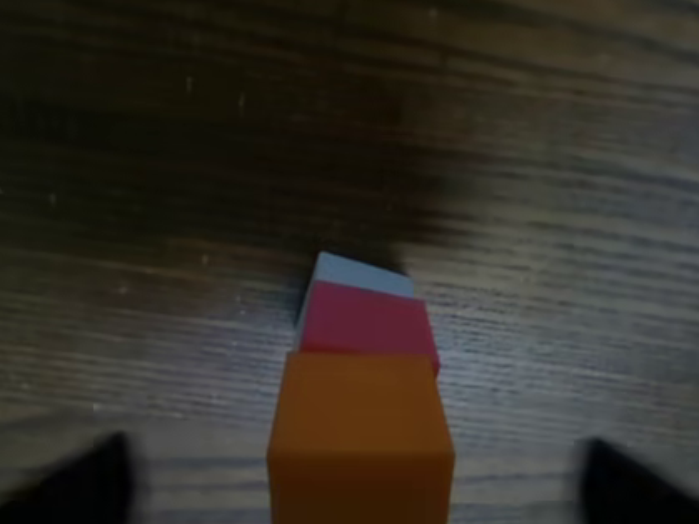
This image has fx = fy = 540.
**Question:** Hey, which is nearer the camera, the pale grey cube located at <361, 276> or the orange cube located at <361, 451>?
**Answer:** the orange cube

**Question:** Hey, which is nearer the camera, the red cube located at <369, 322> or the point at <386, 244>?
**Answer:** the red cube located at <369, 322>

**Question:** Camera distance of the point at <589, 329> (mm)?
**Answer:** 153 mm

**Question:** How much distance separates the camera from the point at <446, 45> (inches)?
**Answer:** 5.0 in

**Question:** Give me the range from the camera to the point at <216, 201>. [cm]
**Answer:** 14.1 cm

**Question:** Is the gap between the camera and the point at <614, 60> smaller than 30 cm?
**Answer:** yes

